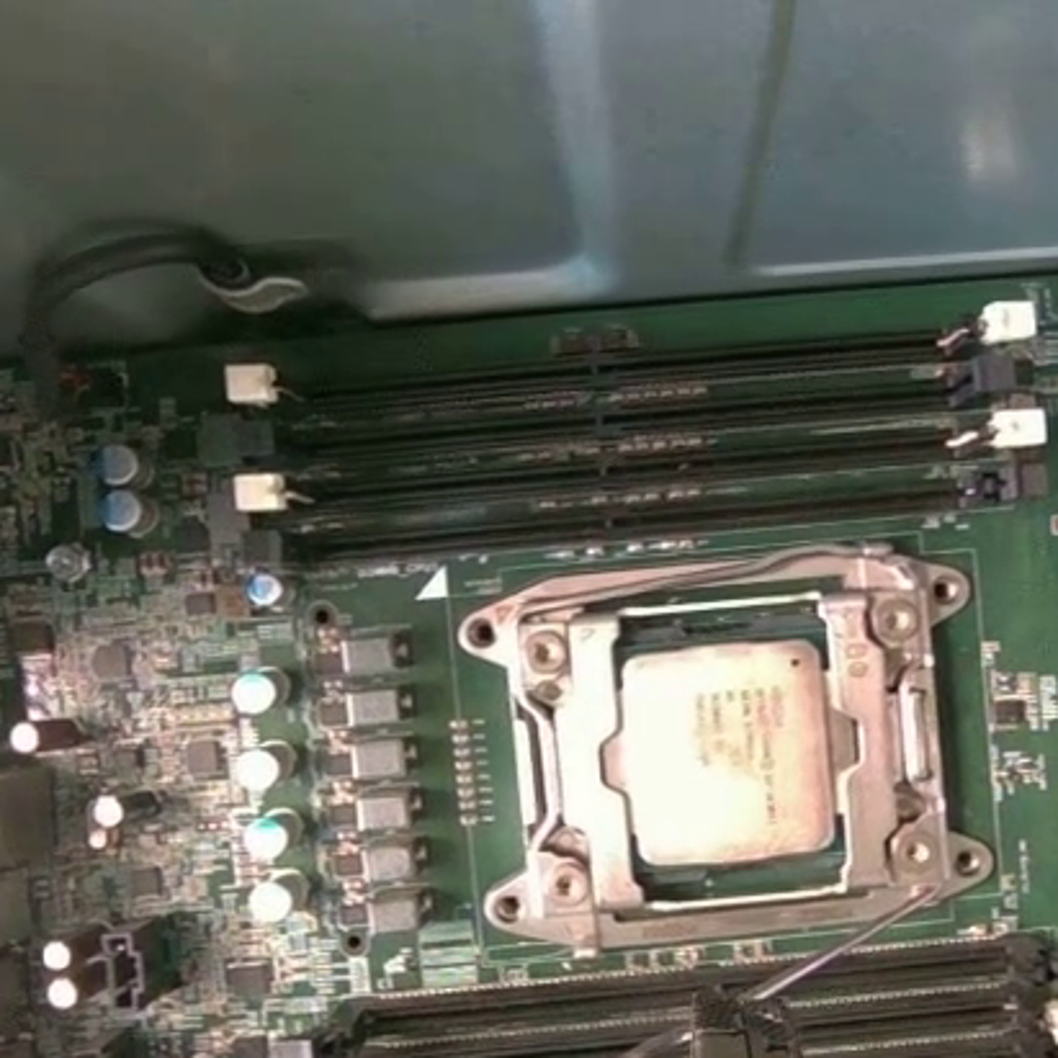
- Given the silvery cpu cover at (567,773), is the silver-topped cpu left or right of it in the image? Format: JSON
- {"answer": "right"}
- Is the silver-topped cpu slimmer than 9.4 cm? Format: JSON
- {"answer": true}
